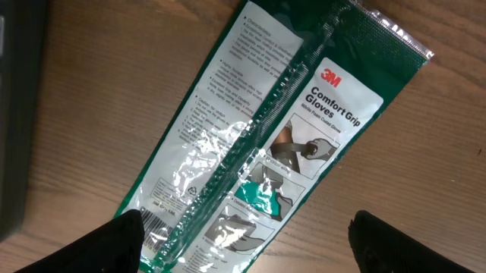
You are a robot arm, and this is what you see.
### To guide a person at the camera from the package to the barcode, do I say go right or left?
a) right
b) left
b

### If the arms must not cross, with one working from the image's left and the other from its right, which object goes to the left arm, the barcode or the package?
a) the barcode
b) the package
a

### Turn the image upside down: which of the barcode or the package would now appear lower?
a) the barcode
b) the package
b

